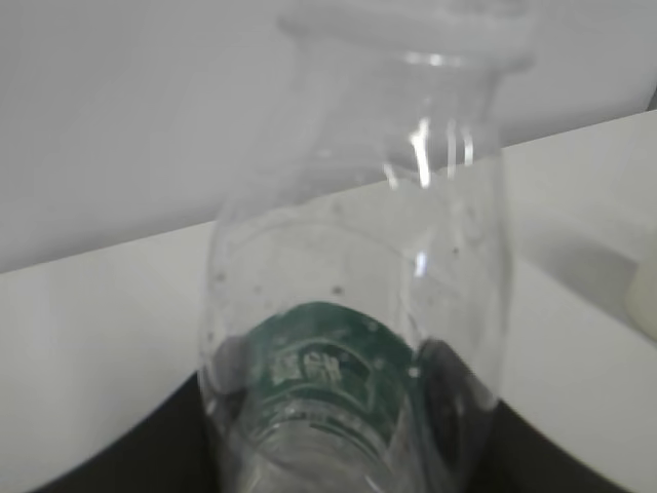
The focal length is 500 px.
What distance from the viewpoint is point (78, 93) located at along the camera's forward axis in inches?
9.20

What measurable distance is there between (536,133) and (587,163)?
0.09 m

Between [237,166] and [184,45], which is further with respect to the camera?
[237,166]

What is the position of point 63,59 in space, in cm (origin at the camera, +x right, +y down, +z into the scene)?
(-11.5, -7.4, 22.2)

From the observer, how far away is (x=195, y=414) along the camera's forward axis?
84 mm

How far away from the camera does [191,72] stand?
262 mm

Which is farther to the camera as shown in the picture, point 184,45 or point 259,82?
point 259,82

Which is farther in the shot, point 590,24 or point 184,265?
point 590,24

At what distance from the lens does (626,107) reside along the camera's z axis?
0.68m

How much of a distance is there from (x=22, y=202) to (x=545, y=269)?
289 millimetres

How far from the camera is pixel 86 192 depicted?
0.26 metres

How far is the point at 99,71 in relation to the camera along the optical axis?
23.3 cm

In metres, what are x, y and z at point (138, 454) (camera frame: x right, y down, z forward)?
(-0.027, 0.032, 0.072)

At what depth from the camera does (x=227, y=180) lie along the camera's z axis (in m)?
0.32

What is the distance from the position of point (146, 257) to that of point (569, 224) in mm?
287

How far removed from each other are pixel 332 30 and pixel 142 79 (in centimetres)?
12.4

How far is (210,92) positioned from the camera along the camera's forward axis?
275 mm

